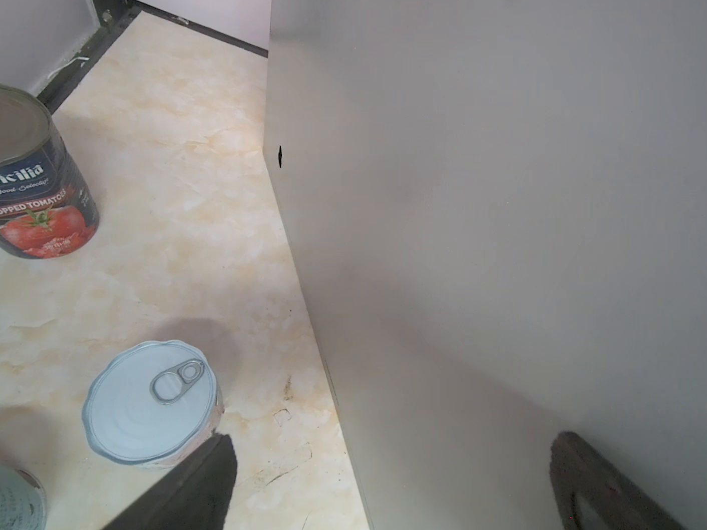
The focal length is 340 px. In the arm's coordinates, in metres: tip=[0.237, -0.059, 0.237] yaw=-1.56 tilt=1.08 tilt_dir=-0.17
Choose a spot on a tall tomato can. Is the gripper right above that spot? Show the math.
Tall tomato can: pixel (7, 176)
Going straight down, the gripper lands at: (298, 485)
Error right in the picture ≈ -0.224 m
Error up in the picture ≈ 0.160 m
Picture right, in the arm's axes = (cos(yaw), sin(yaw)) = (cos(-1.56), sin(-1.56)) = (0.011, -1.000)
Picture up, in the arm's axes = (-sin(yaw), cos(yaw)) = (1.000, 0.011)
Move = error right × picture right + error up × picture up = -0.224 × (0.011, -1.000) + 0.160 × (1.000, 0.011) = (0.158, 0.226) m
Target = tip + move = (0.237, -0.059) + (0.158, 0.226) = (0.395, 0.167) m
Distance to move = √(0.158² + 0.226²) = 0.276 m
Lined up (within 0.02 m)? 0.276 ≥ 0.02, so no
